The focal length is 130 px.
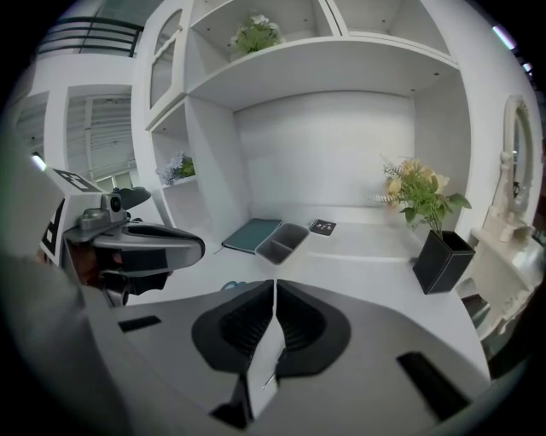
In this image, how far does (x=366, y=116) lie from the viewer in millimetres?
316

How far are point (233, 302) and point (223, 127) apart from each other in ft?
1.753

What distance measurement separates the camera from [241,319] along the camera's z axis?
61mm

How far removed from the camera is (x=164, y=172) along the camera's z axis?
33.2 centimetres

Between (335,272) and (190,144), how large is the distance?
51.8cm

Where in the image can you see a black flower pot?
(444,261)

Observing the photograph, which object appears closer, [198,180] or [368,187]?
[198,180]

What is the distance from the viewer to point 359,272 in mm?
271

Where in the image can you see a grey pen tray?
[281,242]

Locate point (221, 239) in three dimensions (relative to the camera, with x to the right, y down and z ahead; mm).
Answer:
(-195, 78, 439)

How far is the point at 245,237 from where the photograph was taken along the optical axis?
1.523 ft

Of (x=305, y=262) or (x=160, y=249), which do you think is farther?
(x=305, y=262)

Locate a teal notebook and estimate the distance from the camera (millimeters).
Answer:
(254,234), 475 millimeters

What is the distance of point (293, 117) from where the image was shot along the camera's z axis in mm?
399

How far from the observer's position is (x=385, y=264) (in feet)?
0.893

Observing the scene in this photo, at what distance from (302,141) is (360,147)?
21.0 cm

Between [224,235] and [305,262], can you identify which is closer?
[305,262]

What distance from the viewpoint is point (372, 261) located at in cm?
29.1

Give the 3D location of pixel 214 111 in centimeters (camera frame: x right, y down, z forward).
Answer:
(-21.1, -36.9, 34.4)

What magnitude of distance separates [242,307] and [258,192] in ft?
1.784
